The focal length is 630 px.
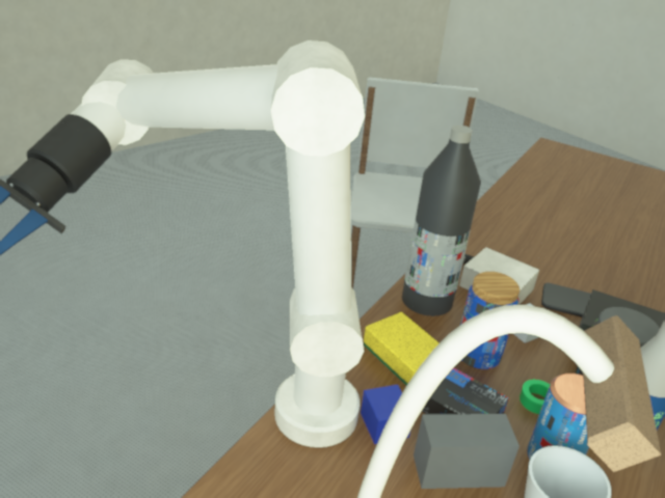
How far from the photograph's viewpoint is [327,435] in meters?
0.782

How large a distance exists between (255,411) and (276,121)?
1634 mm

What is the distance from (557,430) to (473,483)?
0.119 meters

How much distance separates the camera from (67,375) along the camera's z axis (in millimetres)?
2123

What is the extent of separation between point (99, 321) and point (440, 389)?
182.8 cm

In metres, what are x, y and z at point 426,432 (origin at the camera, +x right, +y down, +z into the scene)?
(0.110, 0.215, 0.739)

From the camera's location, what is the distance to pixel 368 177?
2.543 meters

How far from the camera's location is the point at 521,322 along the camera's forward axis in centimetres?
33.1

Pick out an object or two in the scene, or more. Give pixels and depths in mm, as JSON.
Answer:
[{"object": "sponge", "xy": [399, 344], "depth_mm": 919}, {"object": "bottle", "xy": [442, 227], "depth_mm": 954}, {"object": "block", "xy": [464, 450], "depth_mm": 725}]

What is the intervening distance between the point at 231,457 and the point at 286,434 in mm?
74

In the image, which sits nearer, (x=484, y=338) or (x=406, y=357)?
(x=484, y=338)

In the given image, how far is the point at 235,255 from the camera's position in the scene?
2.817m

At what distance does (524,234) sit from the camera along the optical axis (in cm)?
130.1

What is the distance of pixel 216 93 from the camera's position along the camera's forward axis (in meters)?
0.651

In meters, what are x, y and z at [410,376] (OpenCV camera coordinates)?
(0.110, 0.178, 0.885)

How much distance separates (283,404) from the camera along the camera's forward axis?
31.73 inches

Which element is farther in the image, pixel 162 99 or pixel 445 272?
pixel 445 272

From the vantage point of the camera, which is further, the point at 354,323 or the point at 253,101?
the point at 354,323
